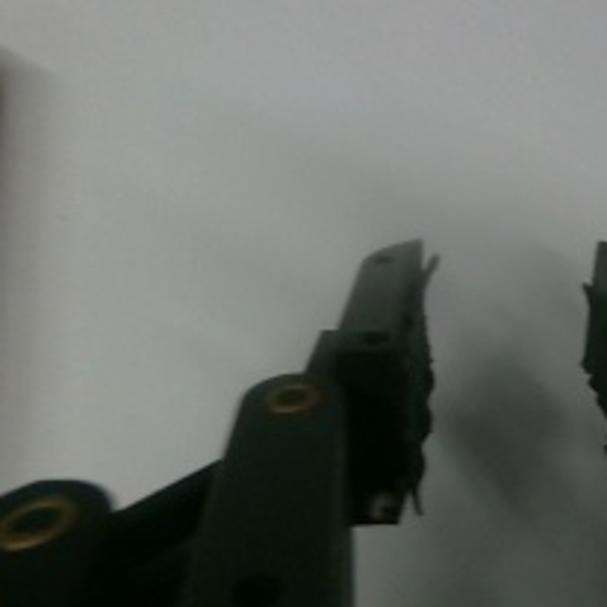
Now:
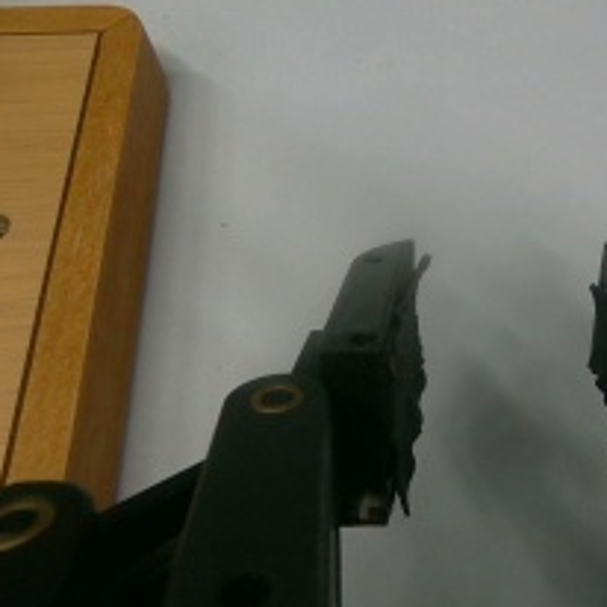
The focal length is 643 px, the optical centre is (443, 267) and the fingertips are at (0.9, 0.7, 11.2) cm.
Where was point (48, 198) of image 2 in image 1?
out of view
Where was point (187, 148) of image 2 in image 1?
[20, 143]
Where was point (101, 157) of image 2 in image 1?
out of view
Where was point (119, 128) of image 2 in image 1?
out of view
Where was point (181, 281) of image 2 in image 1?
[16, 281]
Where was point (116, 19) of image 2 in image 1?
out of view
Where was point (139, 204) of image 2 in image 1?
out of view
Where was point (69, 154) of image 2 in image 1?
out of view
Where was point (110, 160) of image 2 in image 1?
out of view
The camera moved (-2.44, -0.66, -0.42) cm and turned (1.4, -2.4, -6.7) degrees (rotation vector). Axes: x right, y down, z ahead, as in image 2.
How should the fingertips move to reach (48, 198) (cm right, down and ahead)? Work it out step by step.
Match in image 1: out of view, so can't triangulate
Depth by eye ≈ 11.9 cm
Right of the camera = (x - centre x) · depth / focal length = (48 - 443) · 11.9 / 643 = -7.3 cm
Down from the camera = (y - centre y) · depth / focal length = (198 - 267) · 11.9 / 643 = -1.3 cm
From the fingertips = (right, down, depth) - fingertips = (-7.3, -1.3, 11.9) - (0.9, 0.7, 11.2) = (-8.2, -2.0, 0.7) cm
Would closing now pinch that exact spot? no
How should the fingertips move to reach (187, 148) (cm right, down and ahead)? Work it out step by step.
Match in image 1: (20, 143)
Lens distortion: small
Without the rotation = (20, 143) rotated by (-1.4, 2.4, 6.7) degrees = (75, 117)
Disparity in x = 75 - 187 = -112 px
Pixels from centre = 75 - 443 = -368 px
Depth = (focal length · move right - pixels from centre · move ahead) / disparity = (643 · (-2.44) - (-368) · (-0.42)) / (-112) = (-1568.92 - 154.56) / (-112) = -1723.48 / (-112) = 15.4 cm
Right of the camera = (x - centre x) · depth / focal length = (187 - 443) · 15.4 / 643 = -6.1 cm
Down from the camera = (y - centre y) · depth / focal length = (148 - 267) · 15.4 / 643 = -2.9 cm
From the fingertips = (right, down, depth) - fingertips = (-6.1, -2.9, 15.4) - (0.9, 0.7, 11.2) = (-7.0, -3.6, 4.2) cm
Would closing now pinch that exact spot? no
